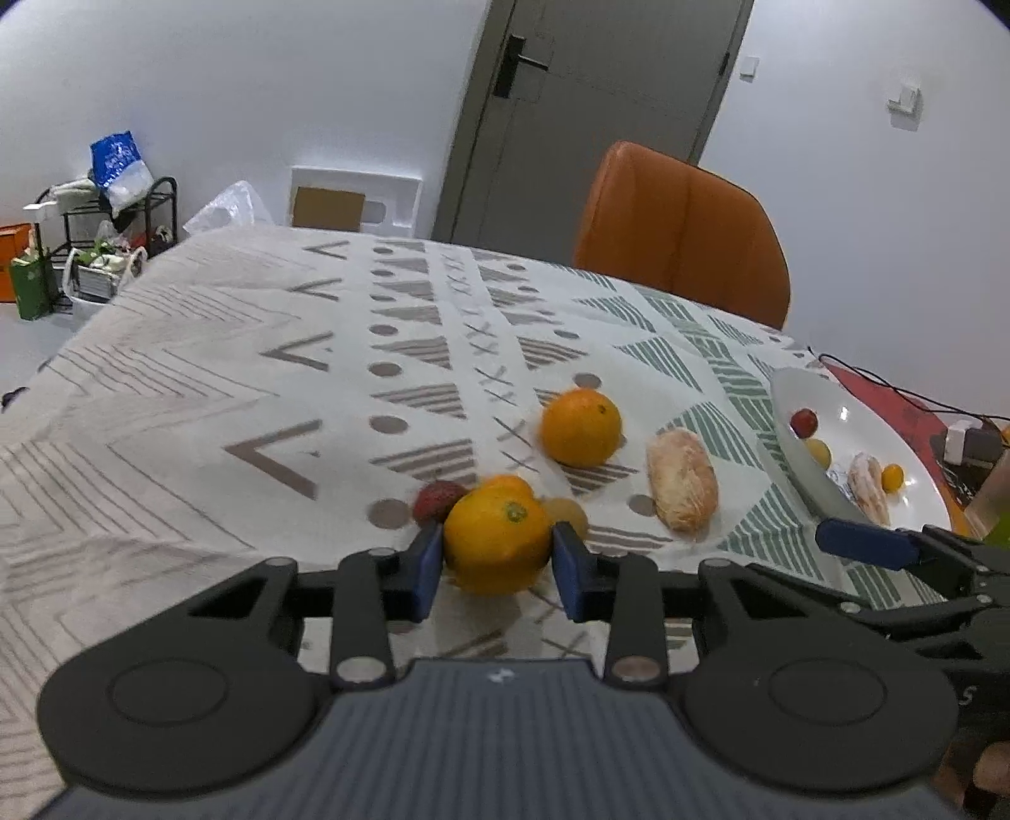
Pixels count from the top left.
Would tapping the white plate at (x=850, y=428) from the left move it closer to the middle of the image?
no
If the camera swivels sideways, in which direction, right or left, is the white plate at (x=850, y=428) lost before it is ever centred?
left
